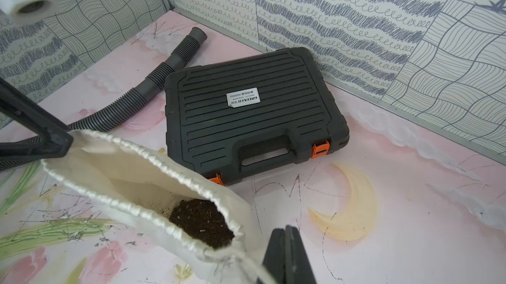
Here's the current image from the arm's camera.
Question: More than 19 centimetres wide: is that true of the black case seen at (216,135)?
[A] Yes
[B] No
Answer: [A]

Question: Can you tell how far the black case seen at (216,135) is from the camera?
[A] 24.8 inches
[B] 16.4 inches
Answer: [B]

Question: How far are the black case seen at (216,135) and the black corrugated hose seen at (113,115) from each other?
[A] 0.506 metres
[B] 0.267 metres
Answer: [B]

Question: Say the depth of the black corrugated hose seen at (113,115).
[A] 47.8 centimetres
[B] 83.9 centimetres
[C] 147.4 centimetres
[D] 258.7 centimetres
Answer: [A]

